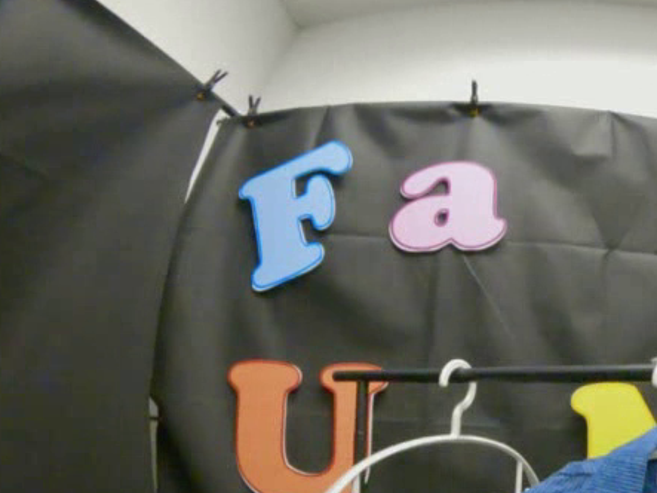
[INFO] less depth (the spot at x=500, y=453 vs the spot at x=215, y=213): The spot at x=500, y=453
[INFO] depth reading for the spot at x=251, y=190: 1056 mm
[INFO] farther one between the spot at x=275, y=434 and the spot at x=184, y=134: The spot at x=184, y=134
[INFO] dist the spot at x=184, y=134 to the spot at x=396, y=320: 745 mm
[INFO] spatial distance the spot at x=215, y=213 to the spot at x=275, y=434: 547 mm
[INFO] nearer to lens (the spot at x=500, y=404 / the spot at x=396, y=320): The spot at x=500, y=404
